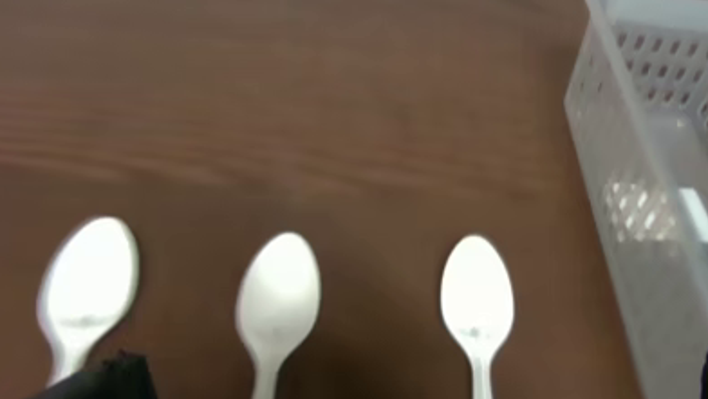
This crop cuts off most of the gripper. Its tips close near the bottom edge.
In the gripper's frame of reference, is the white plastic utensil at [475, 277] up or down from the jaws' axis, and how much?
107 mm down
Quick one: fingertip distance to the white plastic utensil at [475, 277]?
approx. 210 mm
